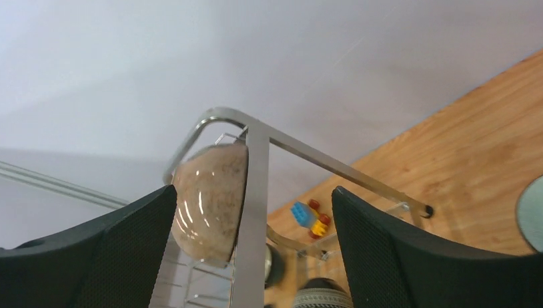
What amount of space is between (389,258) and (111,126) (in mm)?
711

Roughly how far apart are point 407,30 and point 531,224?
0.313m

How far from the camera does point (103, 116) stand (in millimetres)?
633

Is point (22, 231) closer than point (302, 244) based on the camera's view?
No

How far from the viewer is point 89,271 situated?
0.075 meters

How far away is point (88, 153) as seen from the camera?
741 millimetres

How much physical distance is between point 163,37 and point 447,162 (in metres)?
0.546

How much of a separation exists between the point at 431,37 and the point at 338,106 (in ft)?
0.635

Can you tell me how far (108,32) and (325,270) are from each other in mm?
645

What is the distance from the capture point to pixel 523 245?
15.20 inches

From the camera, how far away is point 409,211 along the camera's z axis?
0.474 m

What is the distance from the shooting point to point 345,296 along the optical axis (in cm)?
47.8

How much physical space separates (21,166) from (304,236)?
0.828 metres

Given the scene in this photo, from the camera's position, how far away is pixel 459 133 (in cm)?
52.5

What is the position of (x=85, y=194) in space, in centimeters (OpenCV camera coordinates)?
(-57.5, 12.4, 86.8)

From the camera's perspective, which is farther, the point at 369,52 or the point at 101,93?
the point at 101,93

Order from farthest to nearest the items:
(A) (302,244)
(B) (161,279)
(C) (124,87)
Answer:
1. (A) (302,244)
2. (C) (124,87)
3. (B) (161,279)

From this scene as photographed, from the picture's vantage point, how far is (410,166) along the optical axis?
58.2cm

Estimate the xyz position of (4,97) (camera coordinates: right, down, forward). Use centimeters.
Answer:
(-57.4, -12.2, 59.7)

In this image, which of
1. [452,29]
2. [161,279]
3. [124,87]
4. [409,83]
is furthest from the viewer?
[124,87]

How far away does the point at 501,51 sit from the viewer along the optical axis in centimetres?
47.1

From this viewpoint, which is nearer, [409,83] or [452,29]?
[452,29]

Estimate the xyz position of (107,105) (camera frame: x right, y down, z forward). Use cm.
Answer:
(-35.4, -10.5, 60.6)
